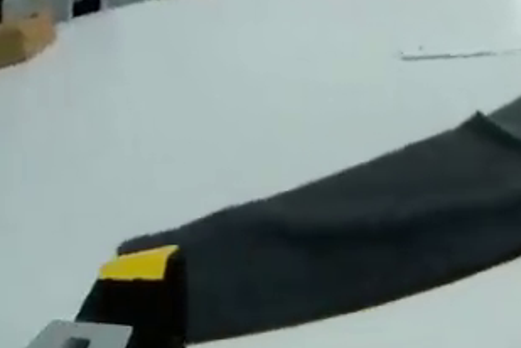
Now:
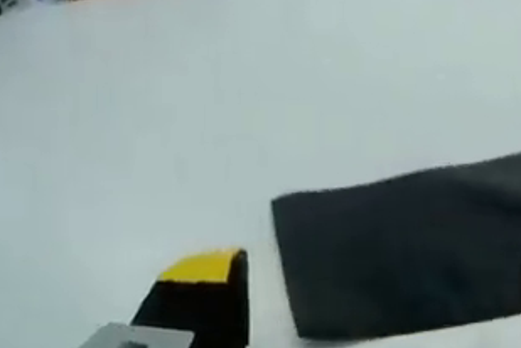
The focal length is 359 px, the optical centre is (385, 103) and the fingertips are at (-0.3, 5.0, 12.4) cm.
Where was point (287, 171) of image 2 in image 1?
[158, 207]
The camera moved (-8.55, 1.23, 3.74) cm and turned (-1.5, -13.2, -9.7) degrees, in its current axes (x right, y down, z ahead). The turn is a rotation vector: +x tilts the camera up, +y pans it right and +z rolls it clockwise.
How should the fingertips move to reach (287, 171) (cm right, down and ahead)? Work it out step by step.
Match in image 1: (158, 207)
Lens distortion: too large to triangulate
Depth ≈ 21.1 cm
Right of the camera ≈ -6.0 cm
Down from the camera ≈ 4.2 cm
Offset = (right, down, depth) - fingertips = (-6.0, 4.2, 21.1) - (-0.3, 5.0, 12.4) = (-5.7, -0.8, 8.7) cm
Between the fingers? no
